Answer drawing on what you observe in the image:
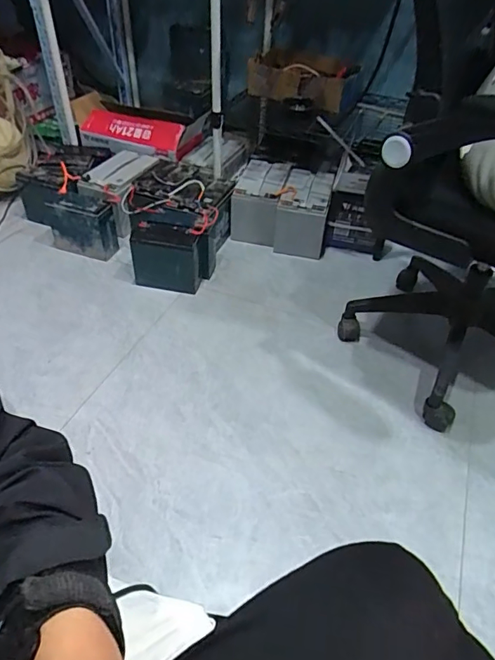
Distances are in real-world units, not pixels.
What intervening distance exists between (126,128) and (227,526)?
135.3 cm

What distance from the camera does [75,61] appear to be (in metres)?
1.82

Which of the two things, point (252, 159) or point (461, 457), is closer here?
point (461, 457)

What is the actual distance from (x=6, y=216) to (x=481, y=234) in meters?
1.45

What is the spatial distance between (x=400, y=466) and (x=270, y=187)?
3.010ft

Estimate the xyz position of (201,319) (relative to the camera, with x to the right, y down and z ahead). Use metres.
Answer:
(-0.125, -0.028, 1.275)

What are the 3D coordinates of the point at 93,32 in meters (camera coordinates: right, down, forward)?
(-0.566, -1.096, 1.706)

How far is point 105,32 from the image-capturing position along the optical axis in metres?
1.78

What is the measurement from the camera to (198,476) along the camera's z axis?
0.93 m

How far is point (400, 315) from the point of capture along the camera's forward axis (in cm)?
117.4

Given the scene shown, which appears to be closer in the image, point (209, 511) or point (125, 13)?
point (209, 511)

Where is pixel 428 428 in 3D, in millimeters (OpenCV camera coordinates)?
(389, 213, 1017)

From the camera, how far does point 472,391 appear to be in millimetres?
1107

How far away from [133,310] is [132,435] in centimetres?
42.4

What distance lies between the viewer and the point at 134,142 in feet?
5.25

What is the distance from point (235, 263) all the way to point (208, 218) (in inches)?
6.94

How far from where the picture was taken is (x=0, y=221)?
1.55m

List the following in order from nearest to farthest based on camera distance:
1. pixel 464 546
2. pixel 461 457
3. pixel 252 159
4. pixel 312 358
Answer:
pixel 464 546, pixel 461 457, pixel 312 358, pixel 252 159

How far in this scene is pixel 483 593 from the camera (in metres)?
0.78

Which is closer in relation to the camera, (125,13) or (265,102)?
(265,102)

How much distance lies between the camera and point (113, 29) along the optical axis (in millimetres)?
1772

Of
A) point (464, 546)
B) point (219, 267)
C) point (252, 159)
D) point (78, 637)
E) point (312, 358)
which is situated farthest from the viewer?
point (252, 159)

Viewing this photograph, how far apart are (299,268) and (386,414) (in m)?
0.57
